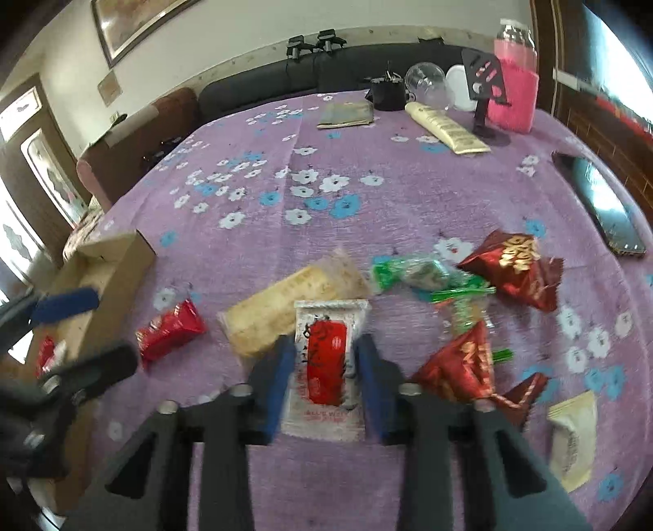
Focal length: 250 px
- depth of the spot at pixel (x=352, y=339)
Roughly is fine.
- 118 mm
- Does the spot at pixel (x=371, y=174) sit beyond the 90 mm mark from the camera?
- Yep
- What depth does the camera see the spot at pixel (x=198, y=237) at? Roughly is fine.
- 219 mm
- How much distance separates the camera from the spot at pixel (x=393, y=299)? Roughly is fine.
- 143 mm
- Guess how far the spot at pixel (x=486, y=265) is from the lens. Roughly is fine.
- 124 mm
- I want to know how far the spot at pixel (x=300, y=324) is from the camera. Roughly is fine.
- 128 mm
